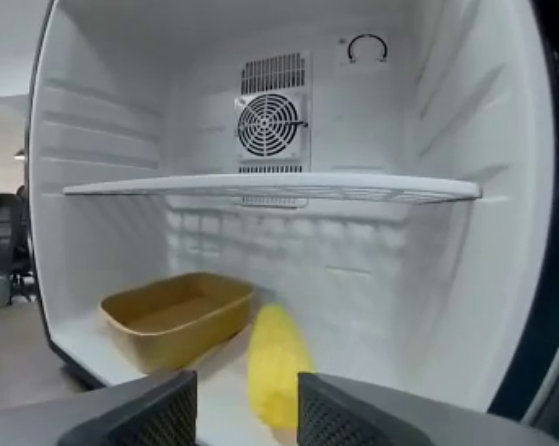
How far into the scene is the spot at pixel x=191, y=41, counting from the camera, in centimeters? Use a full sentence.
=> The spot at pixel x=191, y=41 has a depth from the camera of 29.8 centimeters.
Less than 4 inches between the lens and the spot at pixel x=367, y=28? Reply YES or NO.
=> NO
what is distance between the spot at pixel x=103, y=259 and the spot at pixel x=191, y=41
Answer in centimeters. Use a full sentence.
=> The vector from the spot at pixel x=103, y=259 to the spot at pixel x=191, y=41 has a length of 33.0 centimeters.
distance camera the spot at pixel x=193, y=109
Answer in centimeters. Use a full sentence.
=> Seen from the camera, the spot at pixel x=193, y=109 lies at a depth of 35.4 centimeters.
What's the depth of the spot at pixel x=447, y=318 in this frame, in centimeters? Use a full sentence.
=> Along the camera's viewing axis, the spot at pixel x=447, y=318 is 12.4 centimeters out.
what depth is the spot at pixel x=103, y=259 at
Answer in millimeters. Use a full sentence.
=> The camera sees the spot at pixel x=103, y=259 at a depth of 273 millimeters.
